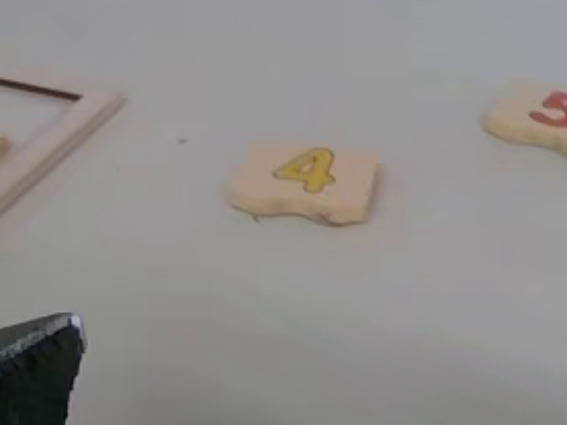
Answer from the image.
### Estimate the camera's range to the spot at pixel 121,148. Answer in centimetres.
22.6 cm

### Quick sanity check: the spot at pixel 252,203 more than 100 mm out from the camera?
yes

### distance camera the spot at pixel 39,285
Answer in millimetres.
178 mm

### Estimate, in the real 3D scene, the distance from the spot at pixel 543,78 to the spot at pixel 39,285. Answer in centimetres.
16.8 cm

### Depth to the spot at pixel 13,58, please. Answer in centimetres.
26.8 cm

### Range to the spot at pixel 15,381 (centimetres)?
7.8 cm

